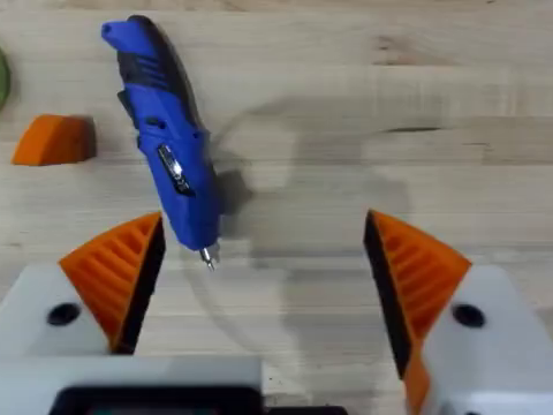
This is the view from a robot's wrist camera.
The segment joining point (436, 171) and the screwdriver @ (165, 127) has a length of 9.9 in.
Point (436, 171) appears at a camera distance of 16.0 in.
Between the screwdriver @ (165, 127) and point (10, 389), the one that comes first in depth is point (10, 389).
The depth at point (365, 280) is 16.4 in.
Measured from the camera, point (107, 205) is 15.2 in away.
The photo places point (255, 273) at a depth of 16.0 in.
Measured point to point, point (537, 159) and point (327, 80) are 8.5 in apart.
